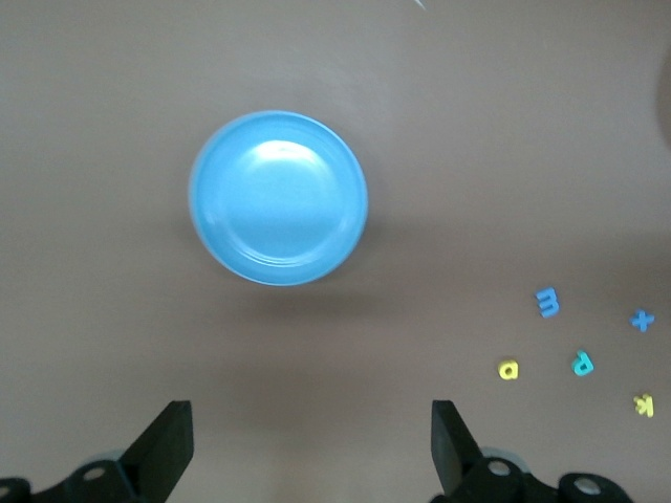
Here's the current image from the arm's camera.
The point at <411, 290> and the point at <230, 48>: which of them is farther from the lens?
the point at <411, 290>

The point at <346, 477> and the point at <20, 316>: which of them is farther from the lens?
the point at <346, 477>

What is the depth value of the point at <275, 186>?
approximately 47.0 cm

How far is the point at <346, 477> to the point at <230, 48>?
approximately 58.2 cm

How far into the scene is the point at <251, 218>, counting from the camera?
approximately 47.8 cm

